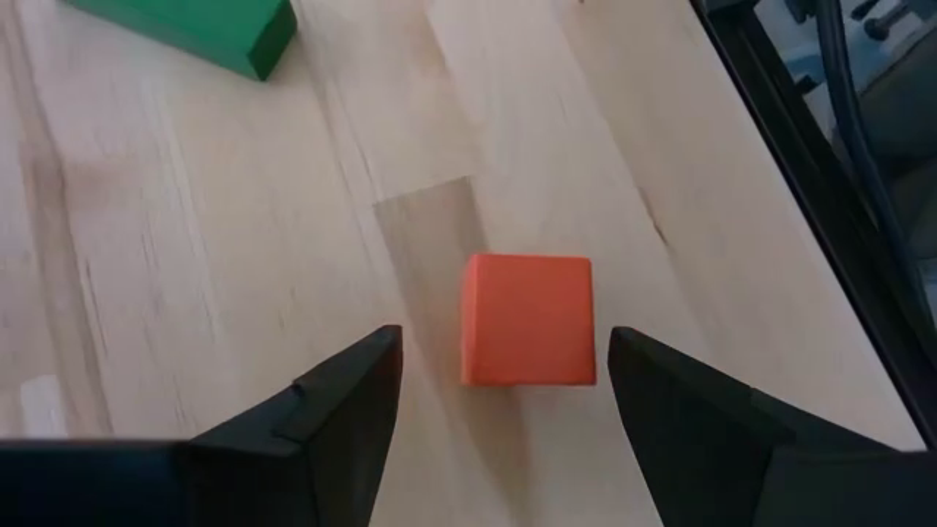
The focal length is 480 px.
Query: how wide would u say the small orange-red cube at x=529, y=321 is
(1) 0.230 m
(2) 0.061 m
(3) 0.118 m
(4) 0.031 m
Result: (4) 0.031 m
Query: Given the small orange-red cube at x=529, y=321 and the green bar at x=236, y=31, return the one closer to the camera.
(1) the green bar
(2) the small orange-red cube
Result: (2) the small orange-red cube
